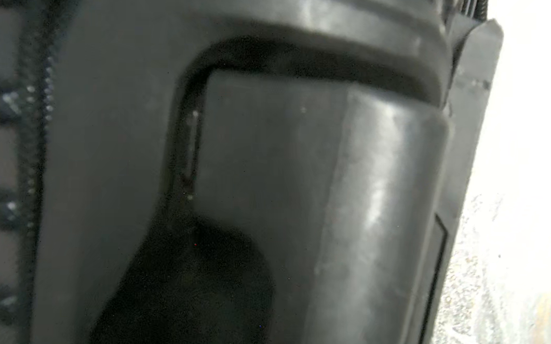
The depth of pixel (536, 154) is 22 centimeters.
Of pixel (224, 68) and pixel (475, 196), the one with the larger depth is pixel (475, 196).
The range from the camera to pixel (29, 52) is 7 centimeters.
In the real scene, pixel (196, 58) and pixel (475, 196) are separated by 24 centimeters, point to point.
